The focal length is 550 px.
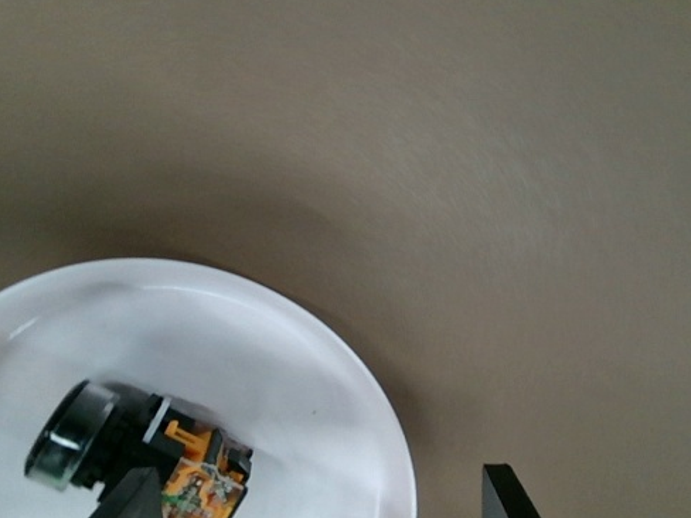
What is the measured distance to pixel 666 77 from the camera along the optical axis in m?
0.195

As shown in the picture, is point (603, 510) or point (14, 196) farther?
point (603, 510)

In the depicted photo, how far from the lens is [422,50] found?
19.0cm

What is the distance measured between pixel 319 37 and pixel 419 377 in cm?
12.7

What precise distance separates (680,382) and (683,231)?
0.060m

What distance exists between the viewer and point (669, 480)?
0.707 ft

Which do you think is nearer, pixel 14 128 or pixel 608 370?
pixel 14 128

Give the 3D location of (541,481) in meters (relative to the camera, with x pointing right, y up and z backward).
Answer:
(0.078, -0.089, -0.213)

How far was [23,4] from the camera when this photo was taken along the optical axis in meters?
0.183

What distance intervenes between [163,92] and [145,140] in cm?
1.7

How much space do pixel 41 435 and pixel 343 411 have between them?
0.326ft

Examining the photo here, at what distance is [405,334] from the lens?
0.203 m

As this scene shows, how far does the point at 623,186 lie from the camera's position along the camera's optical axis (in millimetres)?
199

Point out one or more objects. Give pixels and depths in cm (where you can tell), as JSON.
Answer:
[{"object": "switch", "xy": [150, 464]}, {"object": "plate", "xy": [312, 402], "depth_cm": 20.2}]

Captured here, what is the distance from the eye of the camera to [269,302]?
189mm

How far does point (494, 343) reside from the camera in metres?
0.205

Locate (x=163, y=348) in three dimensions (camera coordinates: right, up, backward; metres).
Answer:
(-0.066, -0.033, -0.198)
